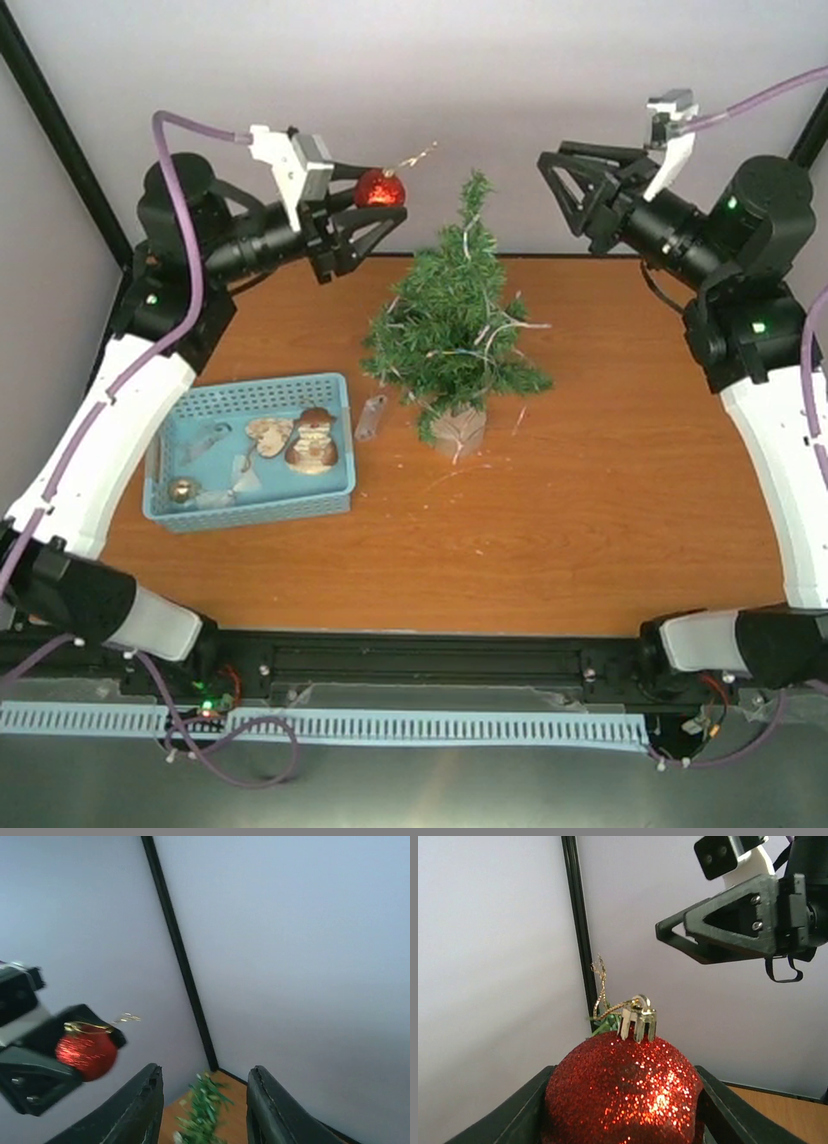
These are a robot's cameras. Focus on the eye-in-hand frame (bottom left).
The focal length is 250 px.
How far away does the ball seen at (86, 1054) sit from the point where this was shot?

7.9 in or so.

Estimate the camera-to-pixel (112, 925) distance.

Estimated at 29.9 in.

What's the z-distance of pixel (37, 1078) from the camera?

I'd say 8.5 in.

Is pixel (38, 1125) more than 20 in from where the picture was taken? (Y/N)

Y

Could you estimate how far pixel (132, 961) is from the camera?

Depth: 31.8 in.

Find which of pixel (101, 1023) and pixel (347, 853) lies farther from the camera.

That would be pixel (347, 853).

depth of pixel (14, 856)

About 23.9 in.

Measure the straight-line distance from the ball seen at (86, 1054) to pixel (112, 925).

Around 25.2 in.

